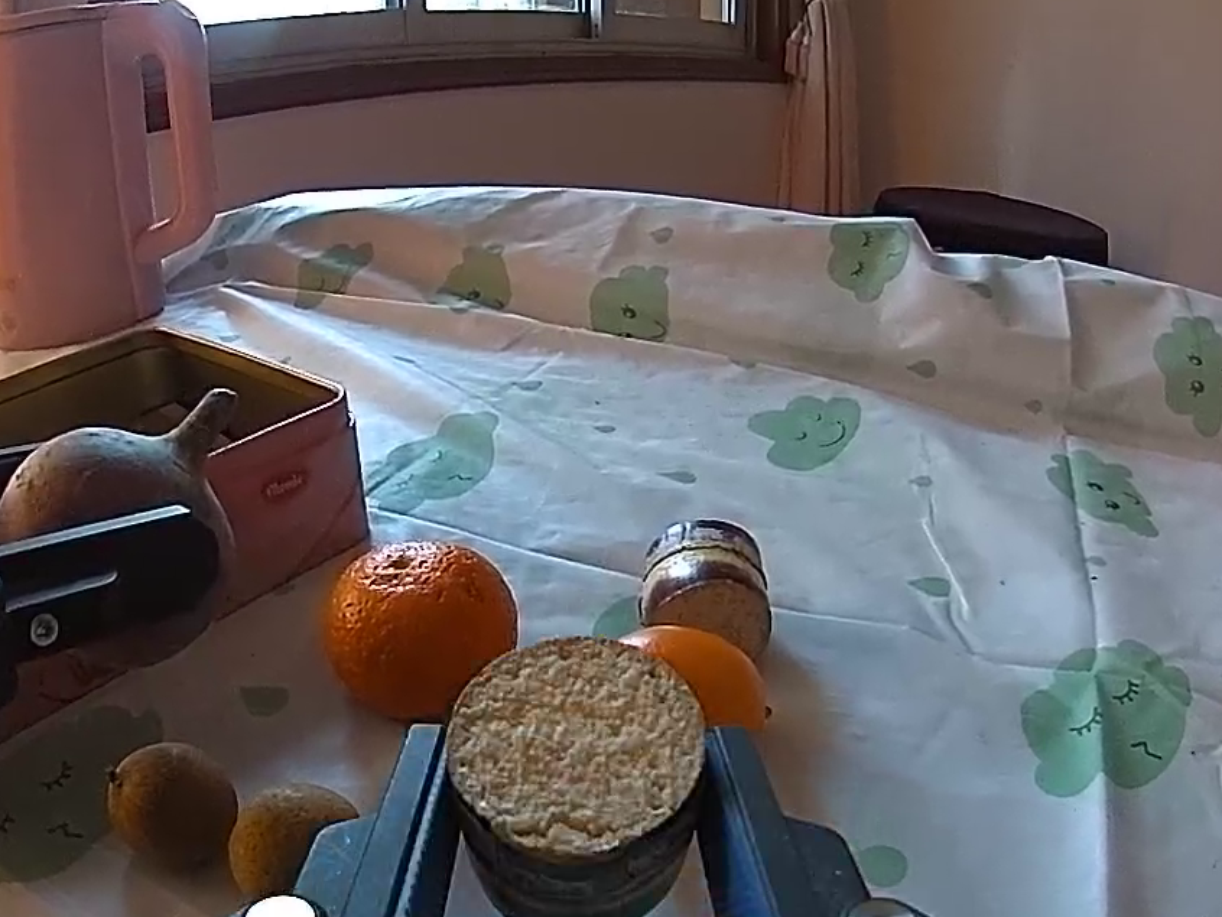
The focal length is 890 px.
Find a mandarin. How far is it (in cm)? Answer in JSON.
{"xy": [421, 627], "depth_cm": 19.5}
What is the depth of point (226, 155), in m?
1.226
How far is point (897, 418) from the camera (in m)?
0.355
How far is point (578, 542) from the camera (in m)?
0.277
